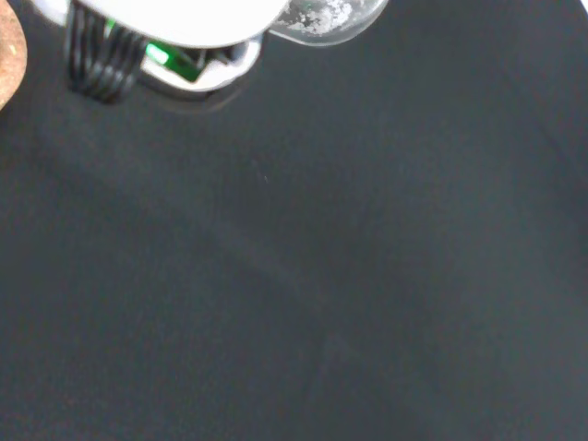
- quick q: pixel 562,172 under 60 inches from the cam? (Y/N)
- Y
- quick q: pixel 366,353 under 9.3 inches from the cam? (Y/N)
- N
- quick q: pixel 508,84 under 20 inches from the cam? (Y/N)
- N
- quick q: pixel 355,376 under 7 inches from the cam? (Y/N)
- N
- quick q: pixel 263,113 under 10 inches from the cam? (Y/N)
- N
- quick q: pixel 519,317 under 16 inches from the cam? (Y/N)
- N
